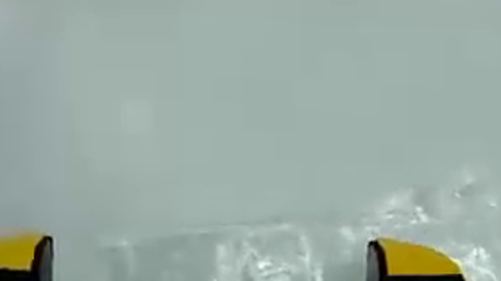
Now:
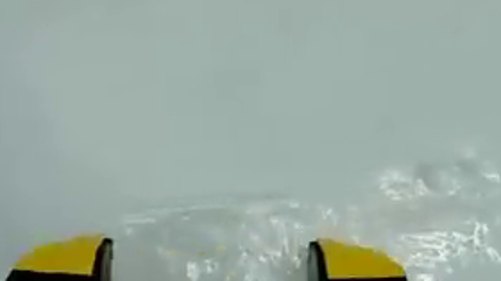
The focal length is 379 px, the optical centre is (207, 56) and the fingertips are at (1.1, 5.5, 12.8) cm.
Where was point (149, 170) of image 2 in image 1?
[170, 184]
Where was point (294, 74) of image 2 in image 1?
[311, 95]
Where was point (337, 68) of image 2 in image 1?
[352, 91]
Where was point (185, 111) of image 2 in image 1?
[206, 128]
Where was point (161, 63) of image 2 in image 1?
[185, 80]
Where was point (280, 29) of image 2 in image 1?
[300, 49]
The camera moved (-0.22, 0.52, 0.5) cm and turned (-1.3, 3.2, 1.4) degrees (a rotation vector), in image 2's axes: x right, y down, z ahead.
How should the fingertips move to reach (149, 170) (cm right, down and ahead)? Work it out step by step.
Same point in image 1: (170, 184)
Lens distortion: small
Without the rotation = (170, 184) rotated by (1.3, -3.2, -1.4) degrees = (152, 176)
Shift in y = 176 - 170 = 6 px, too small to triangulate
Estimated depth ≈ 15.5 cm
Right of the camera ≈ -2.5 cm
Down from the camera ≈ 4.9 cm
From the fingertips = (right, down, depth) - fingertips = (-2.5, 4.9, 15.5) - (1.1, 5.5, 12.8) = (-3.6, -0.6, 2.7) cm
Would the fingertips close on that exact spot? no
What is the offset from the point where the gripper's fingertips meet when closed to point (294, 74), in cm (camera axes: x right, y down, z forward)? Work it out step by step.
Same point in image 1: (311, 95)
Lens distortion: small
Without the rotation = (311, 95) rotated by (1.3, -3.2, -1.4) degrees = (289, 84)
Shift in y = 84 - 74 = 10 px
Pixels from centre = 84 - 56 = 28 px
Depth = (focal length · move down - pixels from centre · move ahead) / shift = (379 · 0.52 - 28 · 0.5) / 10 = (197.08 - 14) / 10 = 183.08 / 10 = 18.3 cm
Right of the camera = (x - centre x) · depth / focal length = (294 - 207) · 18.3 / 379 = 4.2 cm
Down from the camera = (y - centre y) · depth / focal length = (74 - 56) · 18.3 / 379 = 0.9 cm
From the fingertips = (right, down, depth) - fingertips = (4.2, 0.9, 18.3) - (1.1, 5.5, 12.8) = (3.1, -4.6, 5.5) cm
Would the fingertips close on that exact spot? no
